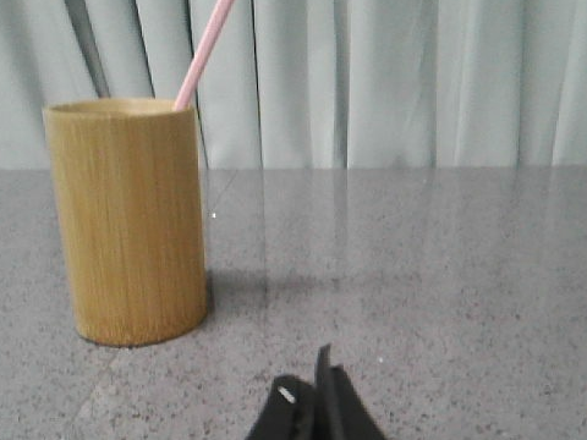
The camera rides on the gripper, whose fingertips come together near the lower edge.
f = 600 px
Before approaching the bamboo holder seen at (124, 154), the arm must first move 0.096 m left and 0.009 m up.
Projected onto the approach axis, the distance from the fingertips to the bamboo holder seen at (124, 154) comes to 0.212 m.
